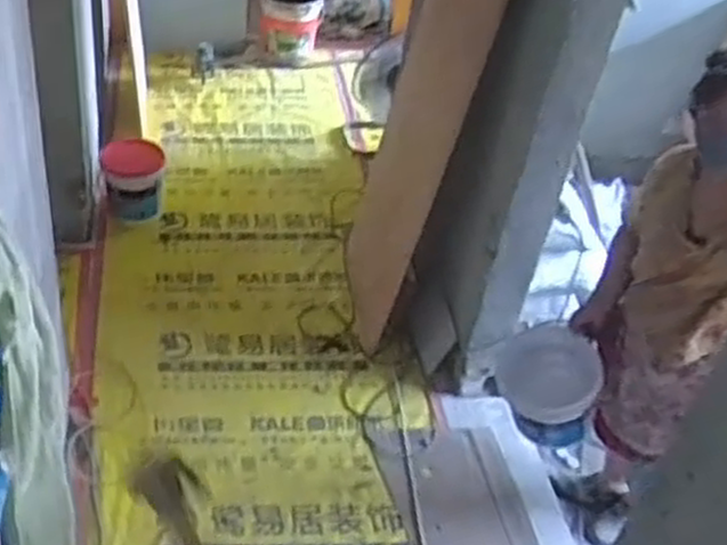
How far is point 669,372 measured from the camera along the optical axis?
226.3cm

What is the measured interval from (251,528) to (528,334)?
0.936 meters

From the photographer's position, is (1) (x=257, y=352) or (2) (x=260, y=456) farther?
(1) (x=257, y=352)

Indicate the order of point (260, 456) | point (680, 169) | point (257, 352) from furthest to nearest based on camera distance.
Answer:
point (257, 352), point (260, 456), point (680, 169)

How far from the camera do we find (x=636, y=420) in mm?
2399

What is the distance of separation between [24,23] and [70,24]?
1031 millimetres

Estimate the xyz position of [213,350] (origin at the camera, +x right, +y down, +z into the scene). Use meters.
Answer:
(-0.497, 0.259, 2.930)

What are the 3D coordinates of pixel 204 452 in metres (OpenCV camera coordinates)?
(-0.471, 0.530, 2.625)

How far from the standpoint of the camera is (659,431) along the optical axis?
2372 mm

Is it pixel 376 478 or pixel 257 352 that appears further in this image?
pixel 257 352

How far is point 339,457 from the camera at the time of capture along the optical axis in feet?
8.786

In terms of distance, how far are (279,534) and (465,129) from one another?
122.8cm

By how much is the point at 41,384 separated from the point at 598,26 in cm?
140.1

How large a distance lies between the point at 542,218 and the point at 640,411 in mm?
533

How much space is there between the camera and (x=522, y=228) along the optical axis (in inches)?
97.31

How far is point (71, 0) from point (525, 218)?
152.5 cm

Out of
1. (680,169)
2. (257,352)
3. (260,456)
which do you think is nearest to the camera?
(680,169)

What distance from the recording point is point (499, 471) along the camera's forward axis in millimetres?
2784

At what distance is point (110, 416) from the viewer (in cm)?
269.7

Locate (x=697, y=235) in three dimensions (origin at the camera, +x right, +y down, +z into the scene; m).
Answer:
(0.683, -0.082, 2.008)

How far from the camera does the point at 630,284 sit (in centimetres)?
223.6

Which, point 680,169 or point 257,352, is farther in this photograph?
point 257,352

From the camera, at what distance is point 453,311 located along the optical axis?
2816 mm
